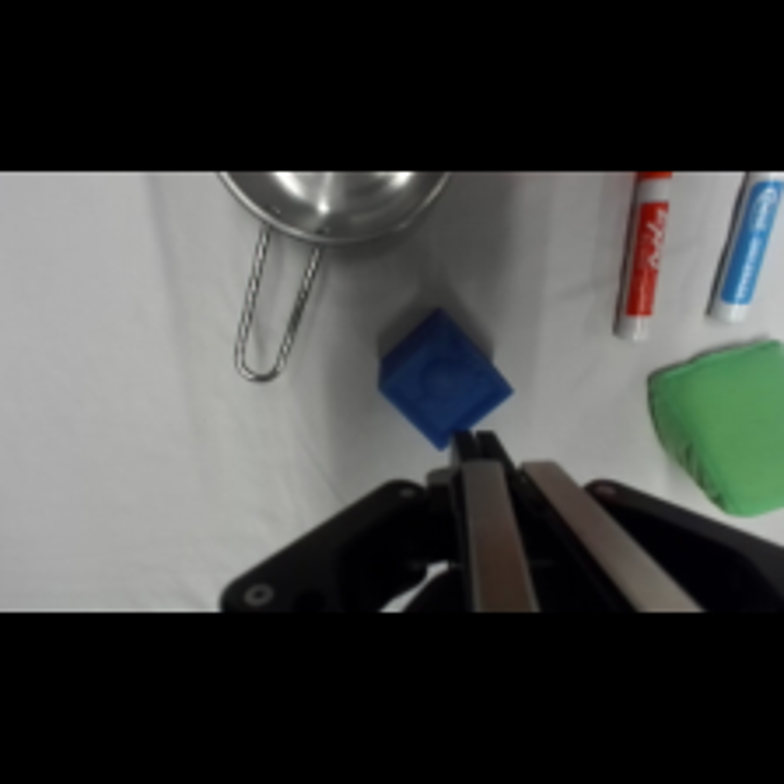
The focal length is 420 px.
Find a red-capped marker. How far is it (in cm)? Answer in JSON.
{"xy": [645, 253], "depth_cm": 25.7}
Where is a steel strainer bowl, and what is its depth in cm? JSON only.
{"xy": [334, 197], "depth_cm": 25.4}
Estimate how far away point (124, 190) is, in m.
0.253
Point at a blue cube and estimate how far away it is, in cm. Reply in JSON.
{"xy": [446, 372], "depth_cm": 24.2}
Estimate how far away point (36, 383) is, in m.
0.290
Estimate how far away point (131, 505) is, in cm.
32.2
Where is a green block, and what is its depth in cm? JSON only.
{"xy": [722, 425], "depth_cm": 27.2}
